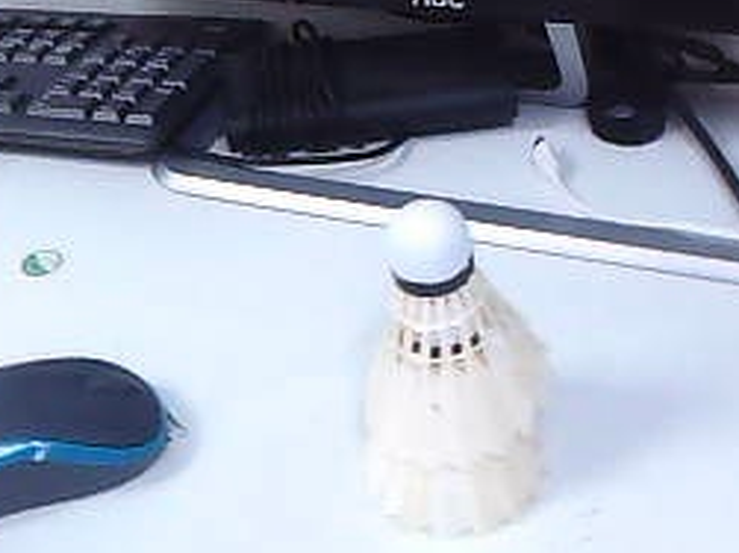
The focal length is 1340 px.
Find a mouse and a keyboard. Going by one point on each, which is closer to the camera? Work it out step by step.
Mouse: at (13, 439), depth ~ 46.0 cm
Keyboard: at (60, 80), depth ~ 70.5 cm
Compare the depths: 46.0 < 70.5
Closer to the camera: mouse
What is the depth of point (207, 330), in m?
0.552
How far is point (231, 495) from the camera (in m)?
0.469
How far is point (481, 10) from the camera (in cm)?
58.5
